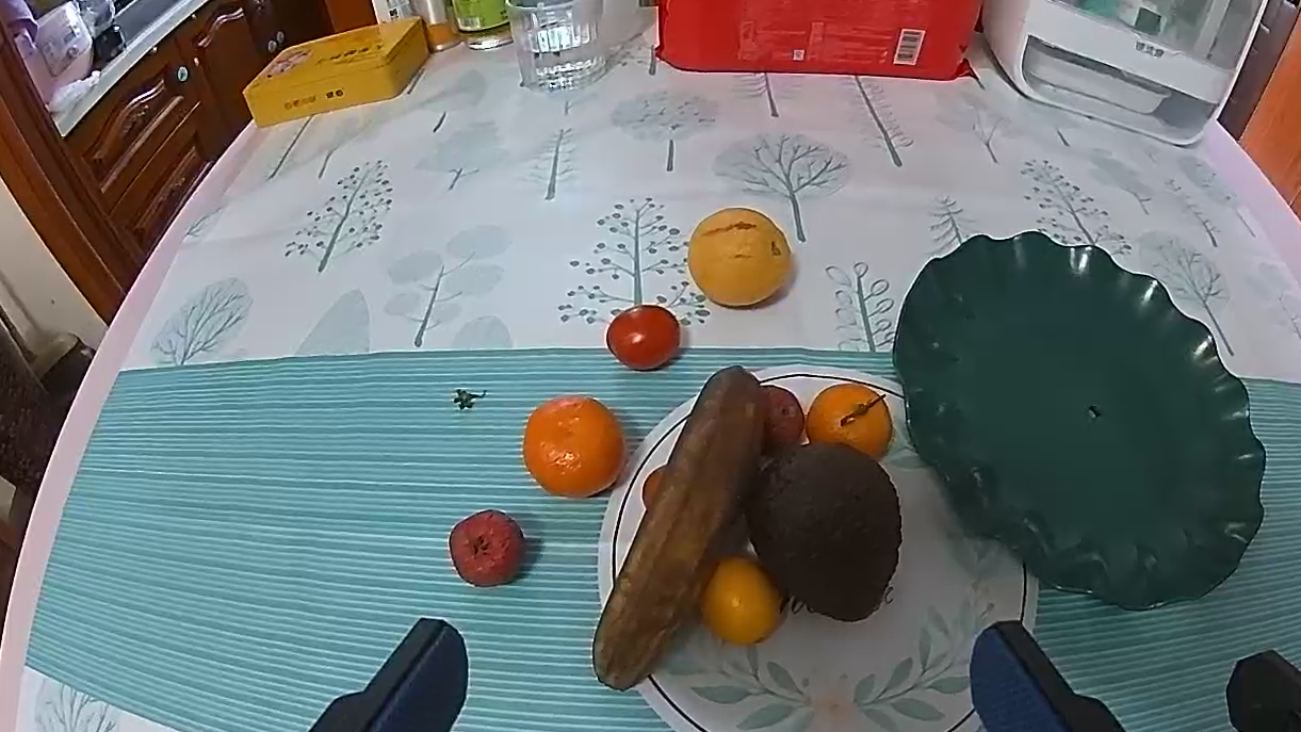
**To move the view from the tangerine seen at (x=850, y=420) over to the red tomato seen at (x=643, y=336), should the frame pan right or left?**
Left

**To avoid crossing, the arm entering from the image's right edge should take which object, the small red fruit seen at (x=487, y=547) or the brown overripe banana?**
The brown overripe banana

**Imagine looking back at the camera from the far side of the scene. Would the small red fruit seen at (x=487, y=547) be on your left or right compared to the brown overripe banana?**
Right

